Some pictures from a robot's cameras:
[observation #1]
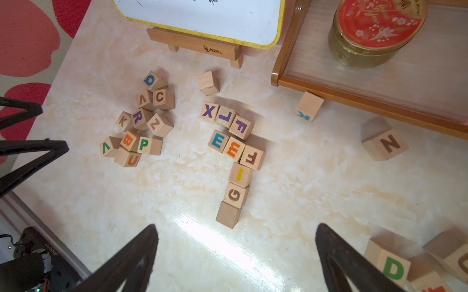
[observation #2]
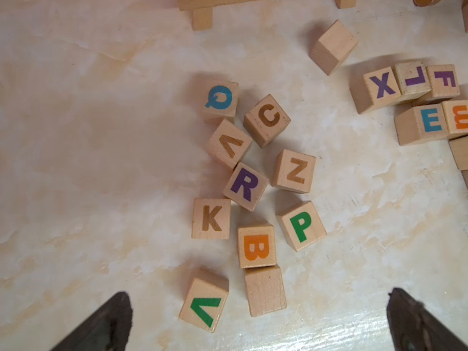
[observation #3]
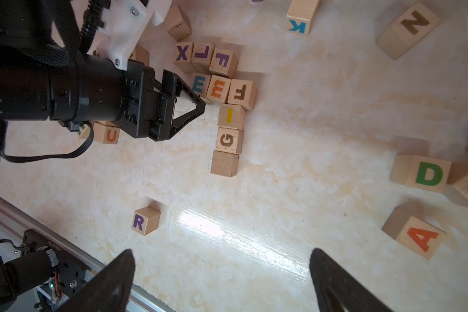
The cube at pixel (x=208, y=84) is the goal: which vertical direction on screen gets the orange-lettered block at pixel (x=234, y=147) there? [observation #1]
up

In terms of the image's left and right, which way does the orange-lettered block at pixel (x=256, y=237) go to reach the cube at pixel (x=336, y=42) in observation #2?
right

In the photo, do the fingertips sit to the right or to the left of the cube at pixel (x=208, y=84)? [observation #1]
right

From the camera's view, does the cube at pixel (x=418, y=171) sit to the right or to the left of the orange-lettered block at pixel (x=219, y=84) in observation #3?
right

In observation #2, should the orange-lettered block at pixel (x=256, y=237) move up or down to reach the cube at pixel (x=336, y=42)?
up

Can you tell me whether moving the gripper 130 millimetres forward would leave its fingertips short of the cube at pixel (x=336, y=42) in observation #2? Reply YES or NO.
YES

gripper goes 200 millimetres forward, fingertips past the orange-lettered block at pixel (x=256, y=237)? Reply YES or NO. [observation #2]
YES

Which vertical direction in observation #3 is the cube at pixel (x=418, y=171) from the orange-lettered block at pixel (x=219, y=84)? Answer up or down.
down

